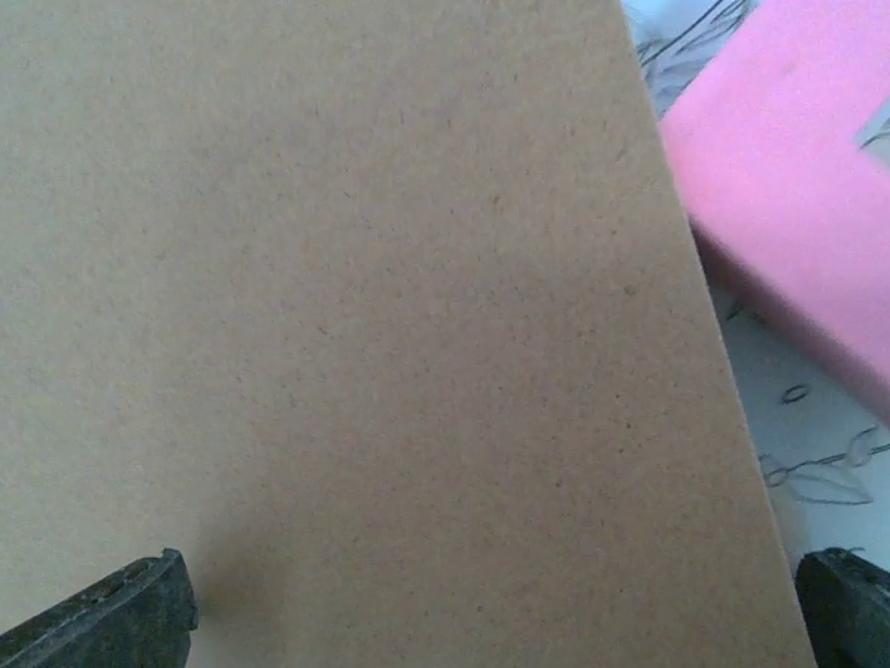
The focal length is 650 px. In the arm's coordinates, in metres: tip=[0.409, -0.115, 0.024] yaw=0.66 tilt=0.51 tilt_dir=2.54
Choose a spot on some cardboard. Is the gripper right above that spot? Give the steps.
Cardboard: pixel (282, 324)
Where the gripper would land: (489, 589)
Error right in the picture: about -0.031 m
Error up in the picture: about 0.040 m
Picture right, in the arm's axes = (cos(yaw), sin(yaw)) = (cos(0.66), sin(0.66)) = (0.790, 0.613)
Picture up, in the arm's axes = (-sin(yaw), cos(yaw)) = (-0.613, 0.790)
Move = error right * picture right + error up * picture up = -0.031 * (0.790, 0.613) + 0.040 * (-0.613, 0.790) = (-0.049, 0.013) m
Target = tip + move = (0.409, -0.115) + (-0.049, 0.013) = (0.360, -0.102) m
Distance to move = sqrt((-0.049)^2 + 0.013^2) = 0.051 m
Lined up (within 0.02 m)? 0.051 >= 0.02, so no
